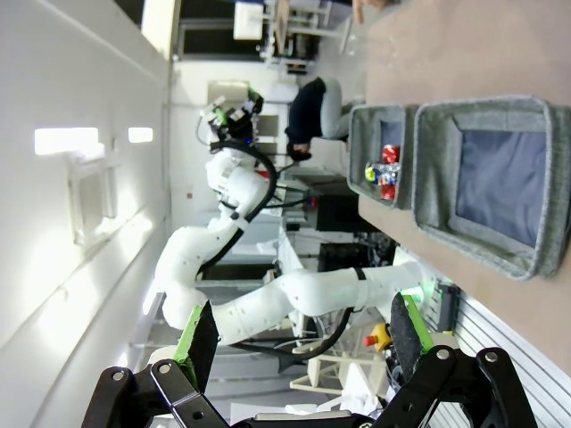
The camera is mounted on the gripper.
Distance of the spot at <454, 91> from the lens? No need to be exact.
0.5 m
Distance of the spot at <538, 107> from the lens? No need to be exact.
0.3 m
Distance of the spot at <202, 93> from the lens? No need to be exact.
5.6 m
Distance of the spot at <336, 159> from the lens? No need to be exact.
3.8 m
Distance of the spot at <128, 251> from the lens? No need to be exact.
3.5 m
